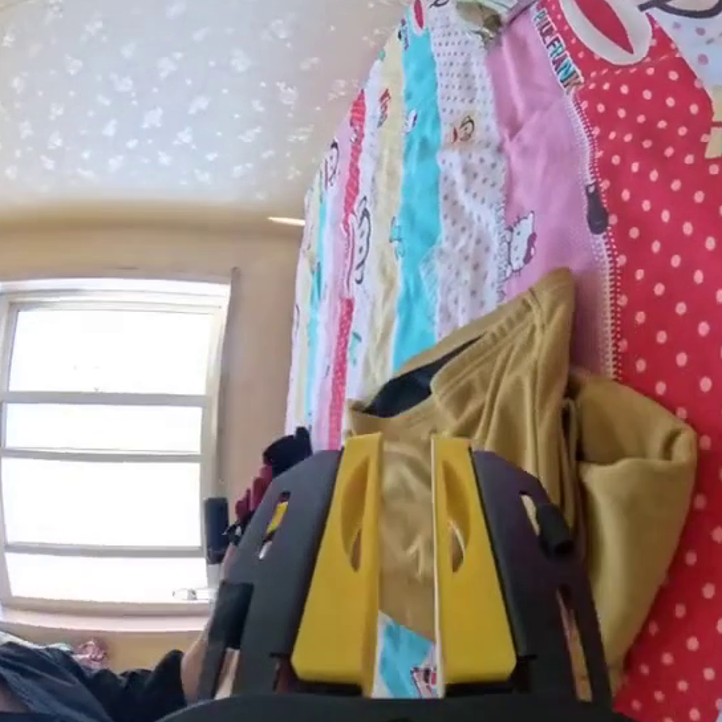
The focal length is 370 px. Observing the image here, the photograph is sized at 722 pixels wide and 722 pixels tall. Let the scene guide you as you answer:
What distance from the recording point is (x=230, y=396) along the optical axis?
1.828 m

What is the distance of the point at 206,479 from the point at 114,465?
0.569 metres

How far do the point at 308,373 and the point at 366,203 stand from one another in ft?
1.859

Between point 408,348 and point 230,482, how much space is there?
1.582m

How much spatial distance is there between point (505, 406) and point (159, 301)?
7.187 ft

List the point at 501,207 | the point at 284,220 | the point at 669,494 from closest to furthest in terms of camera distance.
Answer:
the point at 669,494 → the point at 501,207 → the point at 284,220

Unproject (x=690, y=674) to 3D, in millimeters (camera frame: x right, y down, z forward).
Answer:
(185, 161, 98)

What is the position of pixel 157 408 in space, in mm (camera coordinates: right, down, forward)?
(-1162, 215, 1938)

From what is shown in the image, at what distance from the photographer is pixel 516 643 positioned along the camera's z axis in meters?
0.050

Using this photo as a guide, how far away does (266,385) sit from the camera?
1.878 metres

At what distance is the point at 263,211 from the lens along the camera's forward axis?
5.982ft

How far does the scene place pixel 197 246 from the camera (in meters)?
1.880

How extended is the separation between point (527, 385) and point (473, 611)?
0.204 meters

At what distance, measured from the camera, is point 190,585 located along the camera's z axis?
181.0cm

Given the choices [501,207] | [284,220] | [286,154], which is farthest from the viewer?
[284,220]

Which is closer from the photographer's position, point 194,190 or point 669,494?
point 669,494

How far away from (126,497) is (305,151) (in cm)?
195.2

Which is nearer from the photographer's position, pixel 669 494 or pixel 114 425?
pixel 669 494

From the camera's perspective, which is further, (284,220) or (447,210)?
(284,220)

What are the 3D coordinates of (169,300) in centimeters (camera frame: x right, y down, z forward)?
(-109.4, -38.6, 201.0)

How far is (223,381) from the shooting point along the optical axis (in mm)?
1832

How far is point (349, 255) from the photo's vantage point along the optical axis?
888mm

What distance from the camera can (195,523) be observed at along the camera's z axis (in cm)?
189.1
